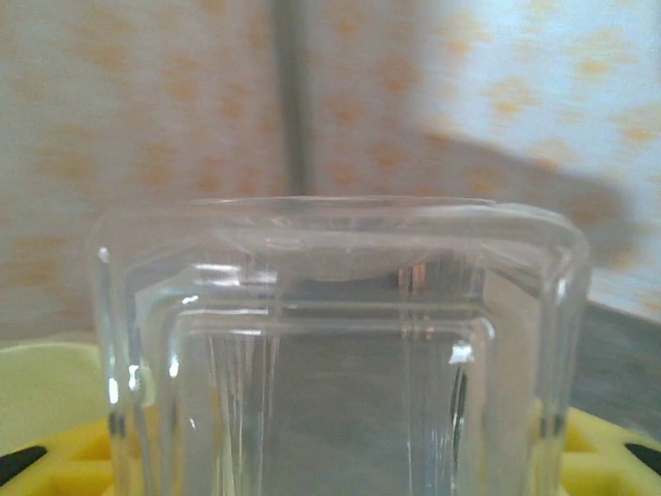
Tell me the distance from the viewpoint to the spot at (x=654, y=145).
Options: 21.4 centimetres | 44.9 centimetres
44.9 centimetres
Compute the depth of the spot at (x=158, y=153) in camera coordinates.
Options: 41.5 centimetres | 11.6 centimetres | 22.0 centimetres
41.5 centimetres
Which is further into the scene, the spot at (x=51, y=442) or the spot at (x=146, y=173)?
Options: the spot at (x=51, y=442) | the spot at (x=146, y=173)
the spot at (x=146, y=173)
